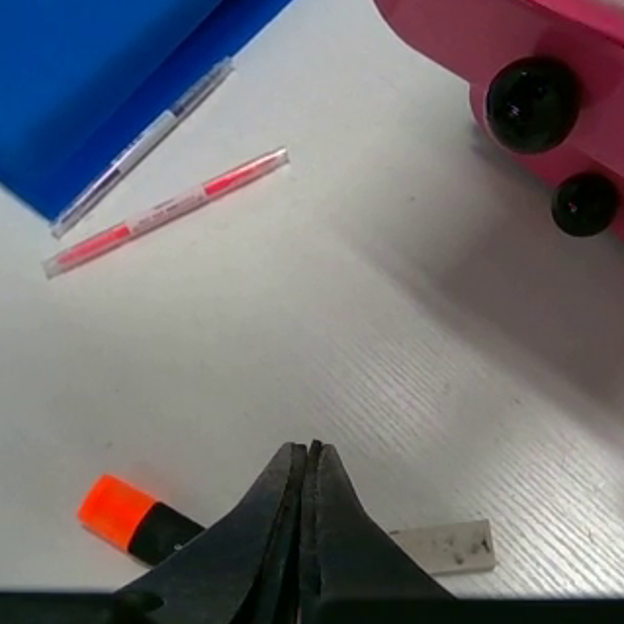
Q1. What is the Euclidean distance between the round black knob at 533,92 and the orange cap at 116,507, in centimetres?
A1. 25.4 centimetres.

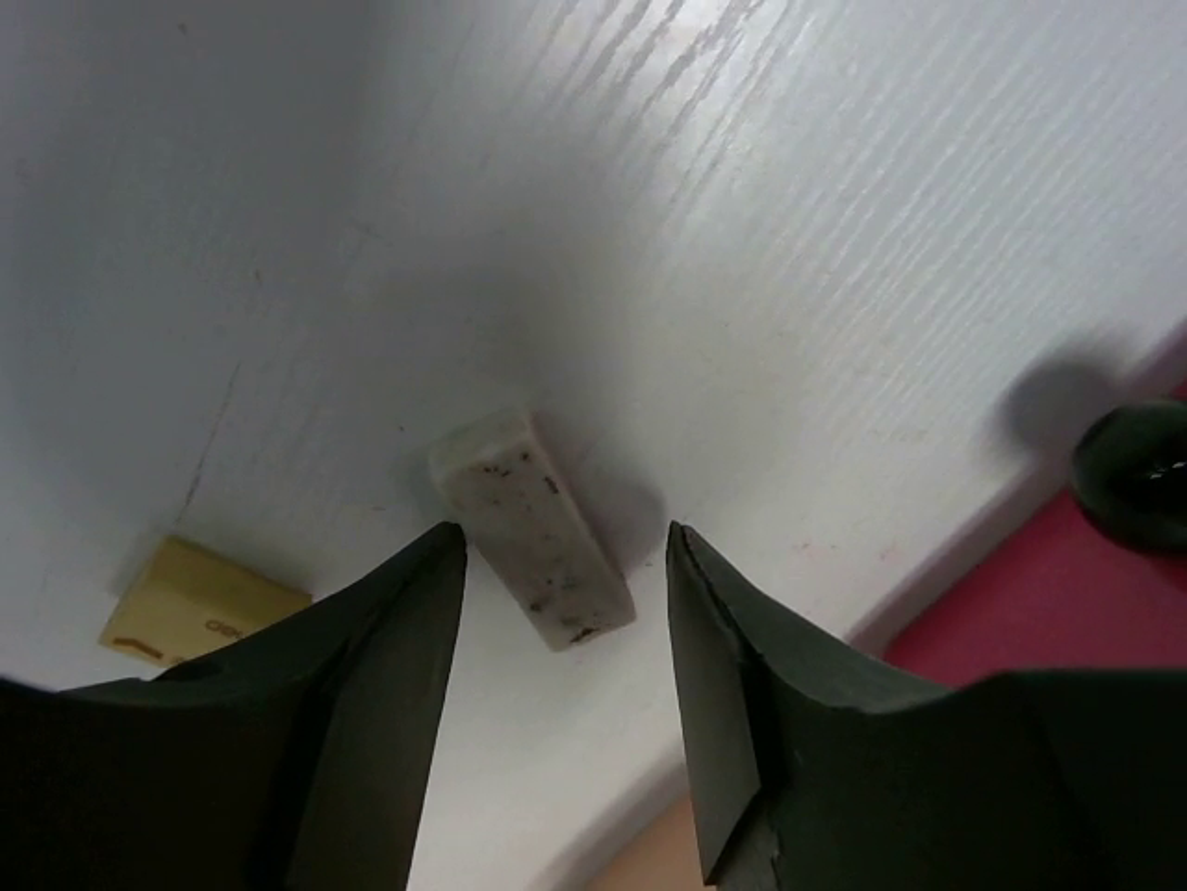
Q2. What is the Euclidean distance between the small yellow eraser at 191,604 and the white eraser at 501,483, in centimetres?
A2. 6.4 centimetres.

